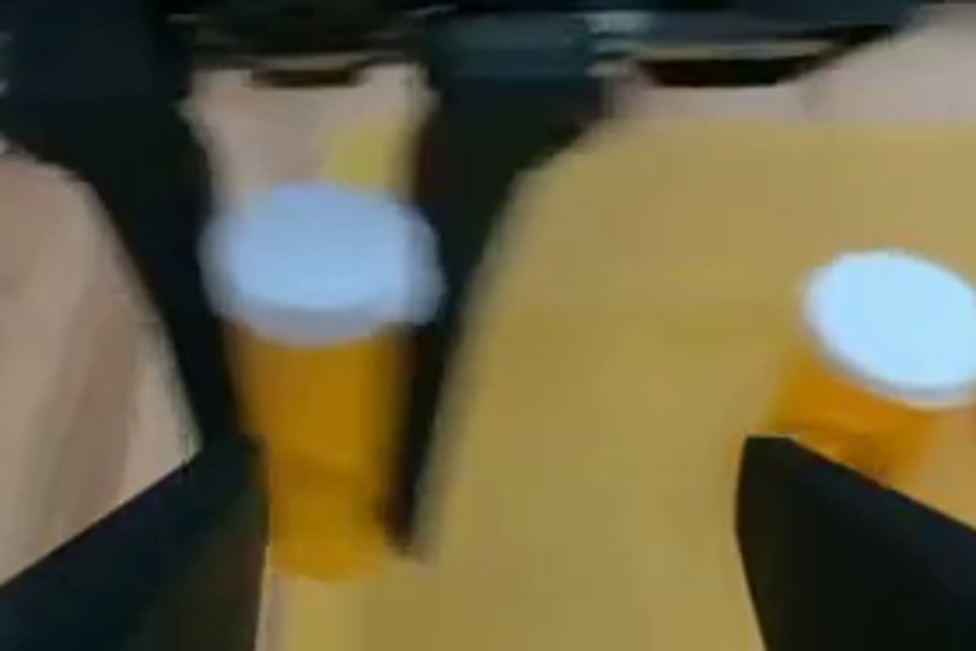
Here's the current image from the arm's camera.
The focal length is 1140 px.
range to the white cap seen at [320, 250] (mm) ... 144
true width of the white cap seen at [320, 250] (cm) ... 3
